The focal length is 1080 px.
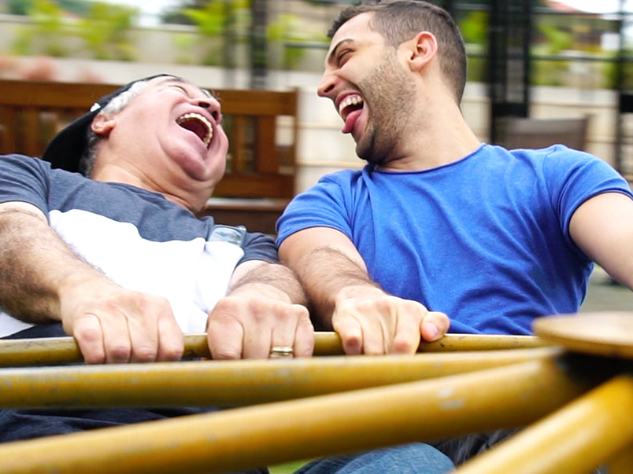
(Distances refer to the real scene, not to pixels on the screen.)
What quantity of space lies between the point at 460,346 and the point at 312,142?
32.5 feet

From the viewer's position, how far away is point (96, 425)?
1792 mm

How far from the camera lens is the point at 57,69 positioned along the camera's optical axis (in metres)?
7.56

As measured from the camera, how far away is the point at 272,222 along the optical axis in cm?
575

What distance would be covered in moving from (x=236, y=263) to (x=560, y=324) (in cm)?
148

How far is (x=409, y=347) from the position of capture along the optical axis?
5.36 feet

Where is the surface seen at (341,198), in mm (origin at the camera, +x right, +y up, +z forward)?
(59, 92, 2578)

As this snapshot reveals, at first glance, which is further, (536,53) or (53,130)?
(536,53)

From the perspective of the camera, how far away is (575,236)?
2266 mm

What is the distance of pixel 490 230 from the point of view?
7.62 ft

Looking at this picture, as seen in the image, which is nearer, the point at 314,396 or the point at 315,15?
the point at 314,396

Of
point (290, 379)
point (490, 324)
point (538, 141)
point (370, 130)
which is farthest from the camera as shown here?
point (538, 141)

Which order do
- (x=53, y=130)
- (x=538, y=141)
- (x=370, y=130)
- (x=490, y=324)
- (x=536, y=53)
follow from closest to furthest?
(x=490, y=324), (x=370, y=130), (x=53, y=130), (x=538, y=141), (x=536, y=53)

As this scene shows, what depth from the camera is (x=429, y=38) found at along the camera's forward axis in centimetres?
285

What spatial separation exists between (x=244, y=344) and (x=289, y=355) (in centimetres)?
8

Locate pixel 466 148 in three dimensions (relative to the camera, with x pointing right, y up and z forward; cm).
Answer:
(37, 22, 265)

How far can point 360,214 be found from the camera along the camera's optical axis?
8.26 ft

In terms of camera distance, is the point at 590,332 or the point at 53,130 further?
the point at 53,130

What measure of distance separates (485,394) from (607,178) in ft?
4.82

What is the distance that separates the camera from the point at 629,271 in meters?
2.13

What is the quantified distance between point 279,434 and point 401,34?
2089mm

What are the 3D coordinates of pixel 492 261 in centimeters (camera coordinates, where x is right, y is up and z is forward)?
(37, -5, 226)

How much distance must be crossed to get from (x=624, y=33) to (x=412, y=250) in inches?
225
